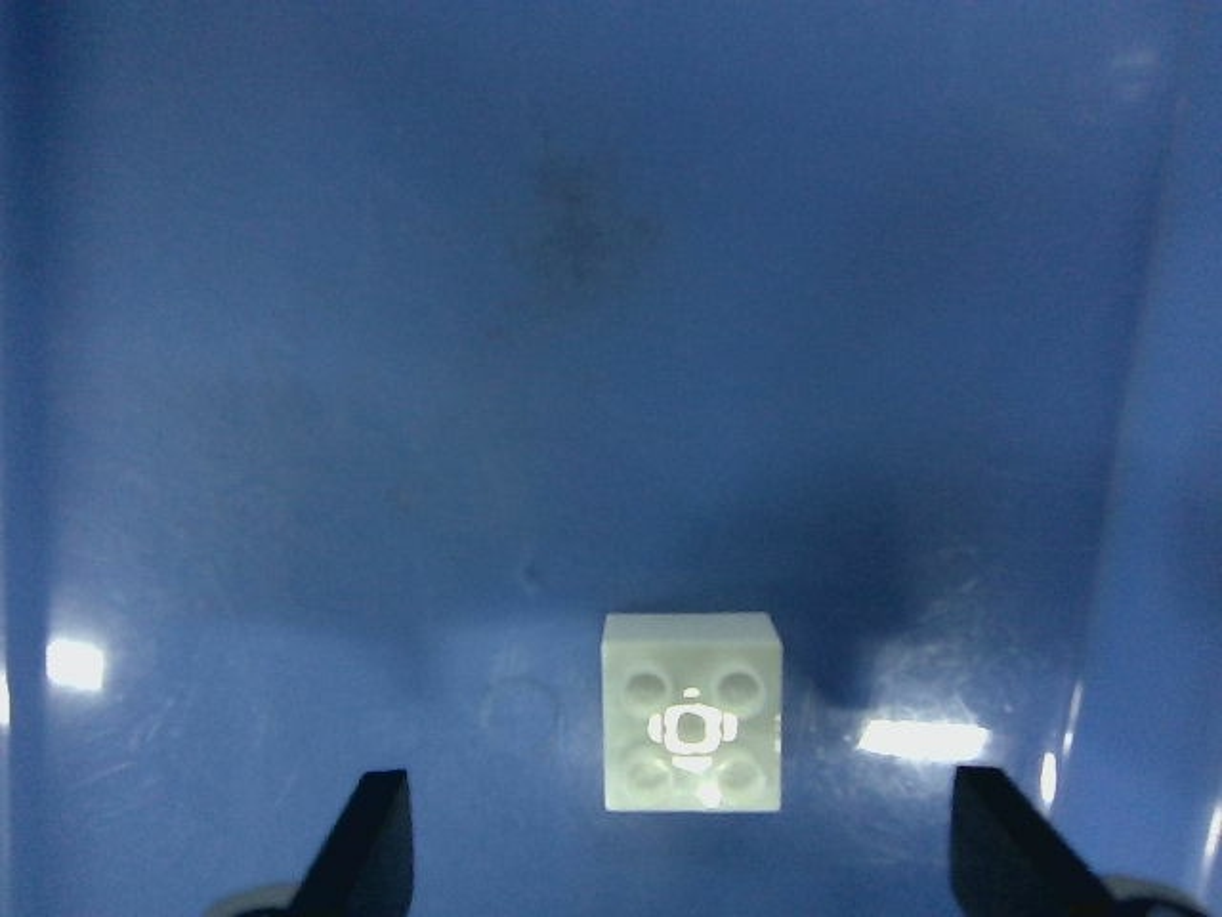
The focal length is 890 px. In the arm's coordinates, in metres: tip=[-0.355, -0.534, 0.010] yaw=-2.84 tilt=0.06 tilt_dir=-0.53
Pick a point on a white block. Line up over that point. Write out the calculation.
White block: pixel (690, 679)
Going straight down, the gripper lands at: (684, 779)
Error right in the image ≈ 0.001 m
Error up in the image ≈ 0.021 m
Image right, in the arm's axes = (cos(yaw), sin(yaw)) = (cos(-2.84), sin(-2.84)) = (-0.955, -0.297)
Image up, in the arm's axes = (-sin(yaw), cos(yaw)) = (0.297, -0.955)
Move = error right × image right + error up × image up = 0.001 × (-0.955, -0.297) + 0.021 × (0.297, -0.955) = (0.005, -0.020) m
New position = tip + move = (-0.355, -0.534) + (0.005, -0.020) = (-0.350, -0.554) m
Length of the move = √(0.005² + (-0.020)²) = 0.021 m
Lined up before moving (within 0.02 m)? 0.021 ≥ 0.02, so no
